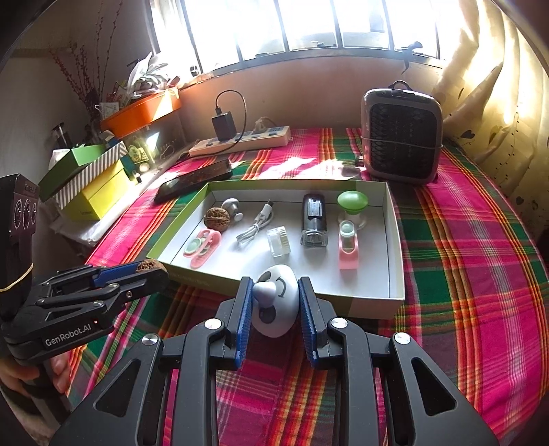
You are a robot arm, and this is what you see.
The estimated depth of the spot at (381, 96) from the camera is 20.2 cm.
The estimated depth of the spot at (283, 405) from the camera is 11.2 cm.
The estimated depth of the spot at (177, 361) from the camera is 6.4 cm.
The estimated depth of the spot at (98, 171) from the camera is 35.0 cm.
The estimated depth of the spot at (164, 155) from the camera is 57.0 cm.
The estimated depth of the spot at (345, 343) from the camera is 6.6 cm.
